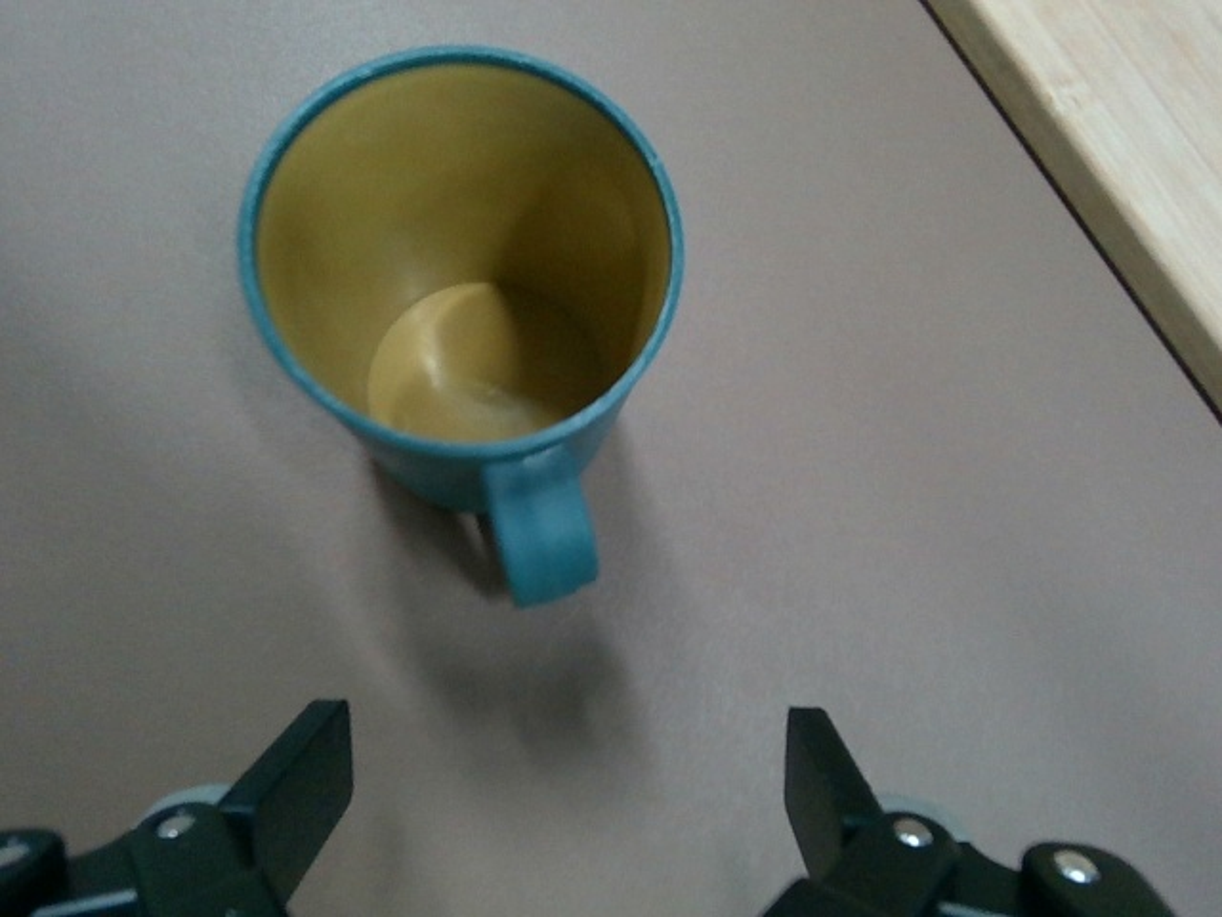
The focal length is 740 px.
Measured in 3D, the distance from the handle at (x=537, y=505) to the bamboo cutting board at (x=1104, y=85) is 27.7 cm.
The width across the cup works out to 8.1 cm.
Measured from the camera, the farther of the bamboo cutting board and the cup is the bamboo cutting board.
